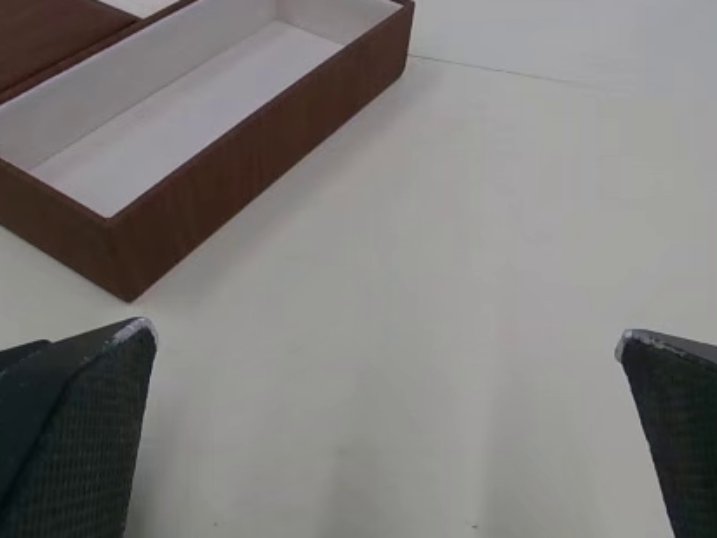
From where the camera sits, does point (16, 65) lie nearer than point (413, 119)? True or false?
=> true
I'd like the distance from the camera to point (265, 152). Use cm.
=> 20.8 cm
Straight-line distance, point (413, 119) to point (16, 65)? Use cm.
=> 13.0 cm
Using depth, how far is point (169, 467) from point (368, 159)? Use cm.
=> 12.3 cm
